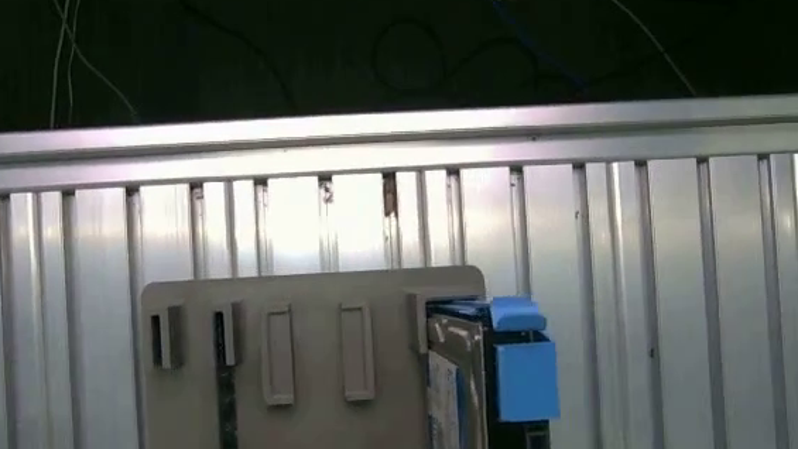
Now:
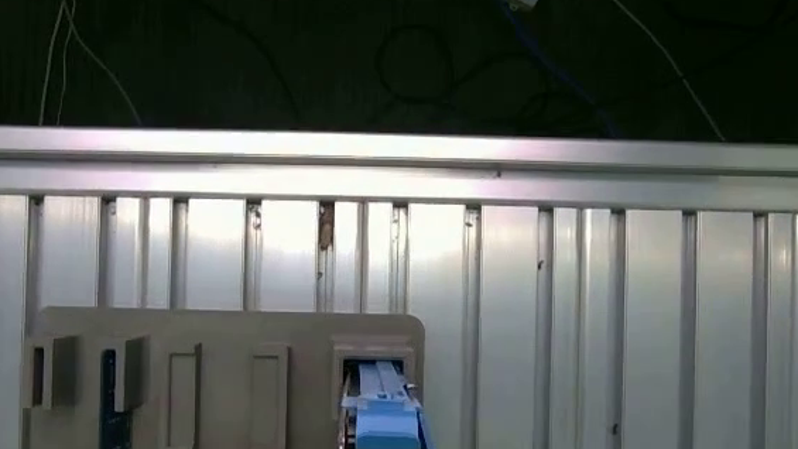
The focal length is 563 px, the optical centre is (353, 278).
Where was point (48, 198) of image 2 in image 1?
[143, 188]
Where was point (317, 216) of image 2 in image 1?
[381, 186]
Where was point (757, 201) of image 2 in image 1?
[760, 145]
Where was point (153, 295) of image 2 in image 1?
[243, 266]
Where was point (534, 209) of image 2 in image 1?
[569, 166]
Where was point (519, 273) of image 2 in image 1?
[560, 223]
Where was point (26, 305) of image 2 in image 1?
[130, 283]
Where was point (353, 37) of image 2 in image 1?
[348, 36]
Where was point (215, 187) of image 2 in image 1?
[289, 167]
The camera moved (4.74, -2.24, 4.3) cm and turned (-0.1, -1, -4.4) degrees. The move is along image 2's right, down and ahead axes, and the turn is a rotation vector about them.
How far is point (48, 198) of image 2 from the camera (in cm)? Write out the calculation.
In image 1: (143, 188)
Lens distortion: small
With the camera's turn undone = (143, 188) rotated by (0.1, 1, 4.4) degrees = (162, 172)
Disparity in x = 162 − 48 = 114 px
Pixels from centre = 162 − 353 = -191 px
Depth = (focal length × move right − pixels from centre × move ahead) / disparity = (563 × 4.74 − (-191) × 4.3) / 114 = (2668.62 − (-821.3)) / 114 = 3489.92 / 114 = 30.6 cm
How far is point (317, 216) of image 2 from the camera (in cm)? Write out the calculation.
In image 1: (381, 186)
Lens distortion: small
With the camera's turn undone = (381, 186) rotated by (0.1, 1, 4.4) degrees = (398, 188)
Disparity in x = 398 − 317 = 81 px
Pixels from centre = 398 − 353 = 45 px
Depth = (focal length × move right − pixels from centre × move ahead) / disparity = (563 × 4.74 − 45 × 4.3) / 81 = (2668.62 − 193.5) / 81 = 2475.12 / 81 = 30.6 cm
